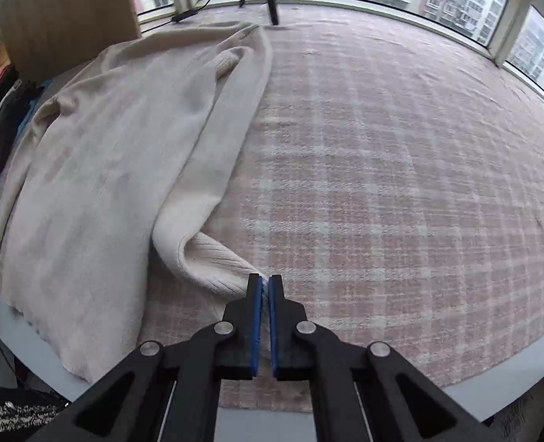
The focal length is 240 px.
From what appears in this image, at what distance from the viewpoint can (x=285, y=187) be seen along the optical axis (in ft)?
0.597

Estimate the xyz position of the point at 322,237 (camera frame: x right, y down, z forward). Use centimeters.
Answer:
(3.5, 1.1, 16.5)

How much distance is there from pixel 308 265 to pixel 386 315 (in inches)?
2.58

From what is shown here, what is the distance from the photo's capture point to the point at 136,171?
18.2cm

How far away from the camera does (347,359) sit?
64 mm

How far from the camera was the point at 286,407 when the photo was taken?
0.116 meters

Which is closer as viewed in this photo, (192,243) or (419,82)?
(192,243)

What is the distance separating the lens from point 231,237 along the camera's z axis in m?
0.168

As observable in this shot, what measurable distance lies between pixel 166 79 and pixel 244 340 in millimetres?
305

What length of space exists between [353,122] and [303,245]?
134 mm

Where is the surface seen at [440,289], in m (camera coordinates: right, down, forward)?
(0.127, 0.051, 0.144)

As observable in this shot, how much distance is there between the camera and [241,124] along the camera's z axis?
201 mm

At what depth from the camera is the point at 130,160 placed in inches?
7.43

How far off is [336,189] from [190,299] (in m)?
0.132

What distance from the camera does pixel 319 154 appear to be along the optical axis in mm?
194

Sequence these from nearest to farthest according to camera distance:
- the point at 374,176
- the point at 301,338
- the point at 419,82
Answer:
the point at 301,338 → the point at 374,176 → the point at 419,82

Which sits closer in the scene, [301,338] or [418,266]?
[301,338]
